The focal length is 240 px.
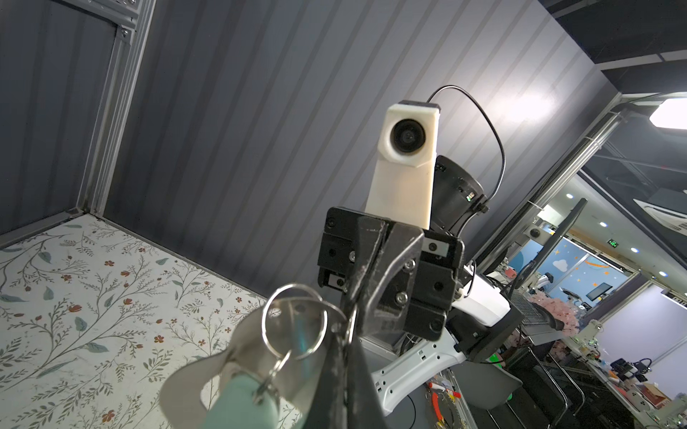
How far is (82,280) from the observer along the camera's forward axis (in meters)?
0.49

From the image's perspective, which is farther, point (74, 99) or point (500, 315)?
point (74, 99)

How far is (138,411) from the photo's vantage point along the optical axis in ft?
1.28

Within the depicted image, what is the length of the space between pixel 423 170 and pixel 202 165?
0.63 m

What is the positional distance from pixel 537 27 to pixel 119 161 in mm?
1038

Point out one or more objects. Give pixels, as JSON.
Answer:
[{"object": "large split ring", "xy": [293, 323]}, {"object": "plate", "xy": [252, 349]}]

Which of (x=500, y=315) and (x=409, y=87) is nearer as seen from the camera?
(x=500, y=315)

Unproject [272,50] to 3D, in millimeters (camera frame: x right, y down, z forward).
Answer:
(-157, -339, 533)

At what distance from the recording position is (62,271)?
1.576ft

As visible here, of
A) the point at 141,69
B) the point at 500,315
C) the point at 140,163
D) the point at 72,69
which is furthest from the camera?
the point at 140,163

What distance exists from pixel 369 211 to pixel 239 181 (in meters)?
0.55

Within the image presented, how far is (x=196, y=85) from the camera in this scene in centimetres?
55.7

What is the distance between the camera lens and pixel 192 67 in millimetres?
543

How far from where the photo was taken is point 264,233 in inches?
27.41

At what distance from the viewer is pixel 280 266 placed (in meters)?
0.74

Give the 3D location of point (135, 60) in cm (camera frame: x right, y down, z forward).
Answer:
(-45.7, -31.7, 52.9)

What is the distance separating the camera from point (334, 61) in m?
0.54

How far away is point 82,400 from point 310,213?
20.14 inches
